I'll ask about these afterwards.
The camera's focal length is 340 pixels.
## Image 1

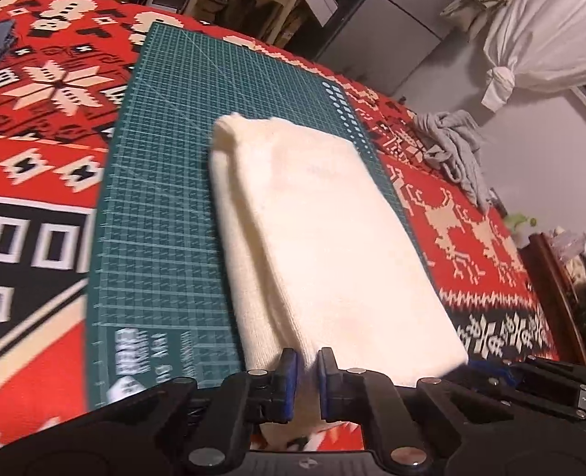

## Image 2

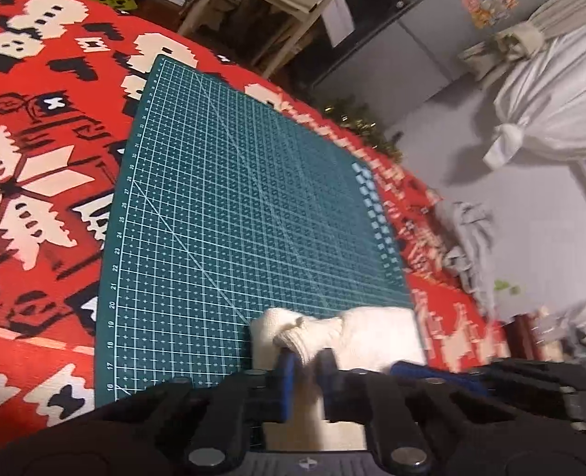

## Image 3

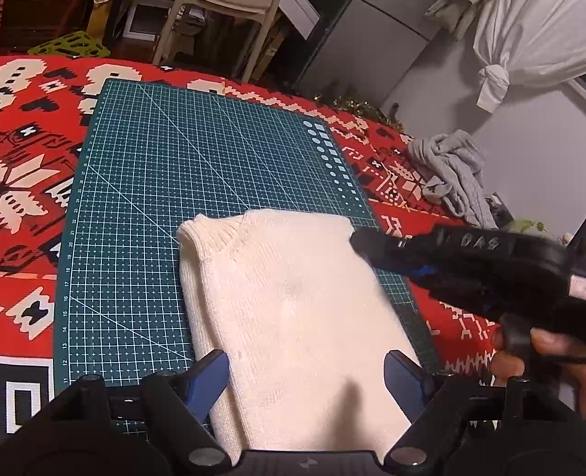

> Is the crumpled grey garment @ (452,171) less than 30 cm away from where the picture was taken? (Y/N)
N
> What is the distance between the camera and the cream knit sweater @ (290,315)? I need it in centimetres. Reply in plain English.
The picture puts the cream knit sweater @ (290,315) at a depth of 19 cm.
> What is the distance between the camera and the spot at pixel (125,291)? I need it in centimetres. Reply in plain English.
From the lens, the spot at pixel (125,291) is about 20 cm away.
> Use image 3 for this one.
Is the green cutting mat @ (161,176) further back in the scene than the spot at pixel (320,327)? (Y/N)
Y
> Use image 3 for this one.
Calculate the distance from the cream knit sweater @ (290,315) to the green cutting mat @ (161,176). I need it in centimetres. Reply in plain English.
As the crow flies, the cream knit sweater @ (290,315) to the green cutting mat @ (161,176) is 17 cm.
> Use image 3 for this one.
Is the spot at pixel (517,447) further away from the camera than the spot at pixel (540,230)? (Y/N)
N
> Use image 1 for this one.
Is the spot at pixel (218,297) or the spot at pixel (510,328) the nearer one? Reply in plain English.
In the depth comparison of the spot at pixel (218,297) and the spot at pixel (510,328), the closer one is the spot at pixel (218,297).
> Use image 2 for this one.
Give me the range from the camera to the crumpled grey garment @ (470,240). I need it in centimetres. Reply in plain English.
The depth of the crumpled grey garment @ (470,240) is 49 cm.
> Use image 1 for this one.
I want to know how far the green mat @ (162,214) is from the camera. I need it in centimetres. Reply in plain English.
Looking through the camera, the green mat @ (162,214) is about 21 cm away.
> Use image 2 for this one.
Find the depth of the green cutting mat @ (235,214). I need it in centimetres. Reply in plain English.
Relative to the camera, the green cutting mat @ (235,214) sits at a depth of 24 cm.
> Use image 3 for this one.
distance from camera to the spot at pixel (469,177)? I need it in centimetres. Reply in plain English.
The spot at pixel (469,177) lies at roughly 50 cm from the camera.
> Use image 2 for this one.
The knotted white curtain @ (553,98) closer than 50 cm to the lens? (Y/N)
N
